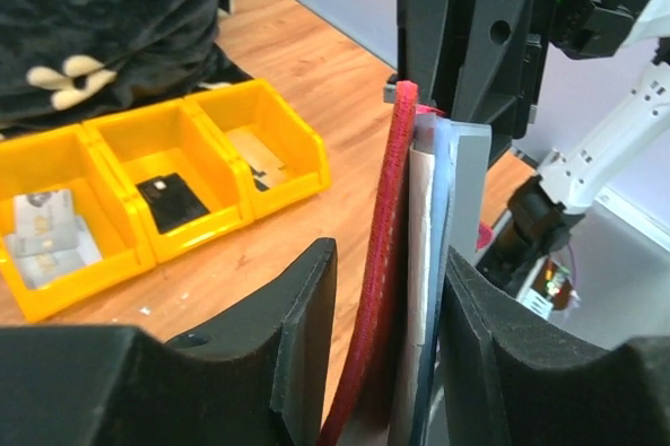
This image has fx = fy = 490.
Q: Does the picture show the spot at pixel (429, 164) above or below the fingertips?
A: Above.
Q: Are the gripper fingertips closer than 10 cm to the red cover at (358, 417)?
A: Yes.
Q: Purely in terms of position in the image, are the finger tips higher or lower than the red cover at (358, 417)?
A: Higher.
